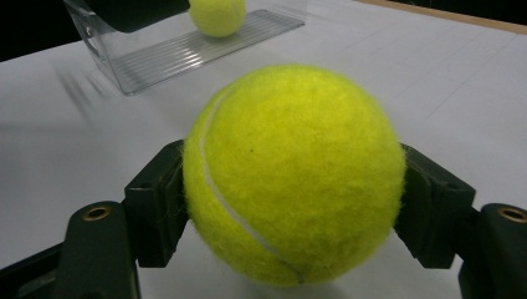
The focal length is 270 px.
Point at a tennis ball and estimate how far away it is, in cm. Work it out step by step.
Position in the image: (216, 15)
Edge pixels: (192, 18), (244, 18)
Span in the image = 244 − 192 = 52 px
True span ≈ 5.7 cm
Distance from the camera = focal length × true span ÷ span in the image = 270 × 5.7 ÷ 52 = 29.6 cm
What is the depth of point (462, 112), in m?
0.204
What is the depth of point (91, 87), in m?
0.259
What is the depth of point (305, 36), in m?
0.328
